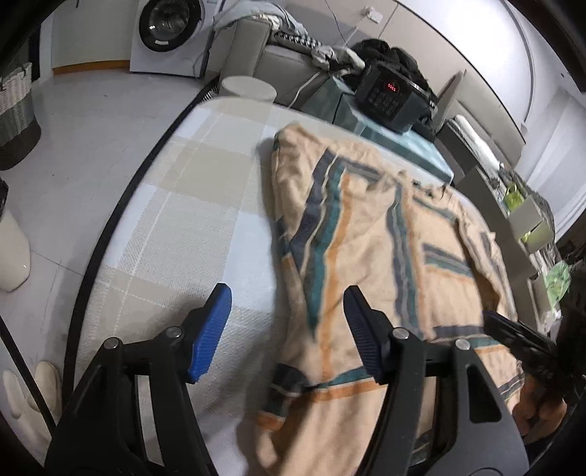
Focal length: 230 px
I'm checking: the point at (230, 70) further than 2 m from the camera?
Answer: nope
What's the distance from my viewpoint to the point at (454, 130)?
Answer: 1.752 m
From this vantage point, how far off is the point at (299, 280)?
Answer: 0.151 m
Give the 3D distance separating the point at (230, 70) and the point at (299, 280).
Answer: 1.486 m
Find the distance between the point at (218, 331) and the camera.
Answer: 0.092 m
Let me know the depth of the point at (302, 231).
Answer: 0.175 m
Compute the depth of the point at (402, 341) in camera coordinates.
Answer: 0.066 m
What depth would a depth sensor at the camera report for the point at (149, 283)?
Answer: 0.125 m
